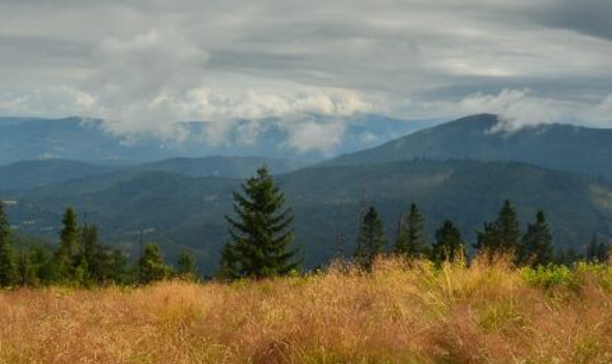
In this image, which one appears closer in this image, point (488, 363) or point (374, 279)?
point (488, 363)

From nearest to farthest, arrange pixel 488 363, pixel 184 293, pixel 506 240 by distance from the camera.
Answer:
1. pixel 488 363
2. pixel 184 293
3. pixel 506 240

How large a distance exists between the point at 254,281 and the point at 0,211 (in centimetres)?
6885

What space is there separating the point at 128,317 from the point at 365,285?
147 inches

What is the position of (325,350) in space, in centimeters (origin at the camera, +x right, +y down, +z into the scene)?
(16, 150, 514)

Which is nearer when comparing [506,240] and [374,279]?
[374,279]

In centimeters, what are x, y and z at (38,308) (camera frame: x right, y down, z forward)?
(-408, 192, 825)

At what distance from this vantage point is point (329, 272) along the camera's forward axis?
10.5 m

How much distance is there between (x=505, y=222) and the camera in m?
85.5

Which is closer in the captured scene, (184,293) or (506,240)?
(184,293)

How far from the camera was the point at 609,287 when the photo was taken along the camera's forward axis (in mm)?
8668

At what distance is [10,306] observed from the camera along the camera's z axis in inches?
354

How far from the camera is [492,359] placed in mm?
4710

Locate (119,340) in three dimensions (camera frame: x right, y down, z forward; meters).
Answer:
(-1.78, 1.52, 5.26)

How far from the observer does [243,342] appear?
559 centimetres

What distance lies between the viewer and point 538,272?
10.1 meters

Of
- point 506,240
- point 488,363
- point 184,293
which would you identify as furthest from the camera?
point 506,240

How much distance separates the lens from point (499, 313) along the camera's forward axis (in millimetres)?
7489

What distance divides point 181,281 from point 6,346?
7165 mm

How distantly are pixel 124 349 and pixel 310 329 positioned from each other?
177cm

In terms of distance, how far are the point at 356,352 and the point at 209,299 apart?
4.64 metres

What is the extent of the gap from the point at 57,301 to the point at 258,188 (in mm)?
43600

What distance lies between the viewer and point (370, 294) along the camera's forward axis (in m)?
7.92
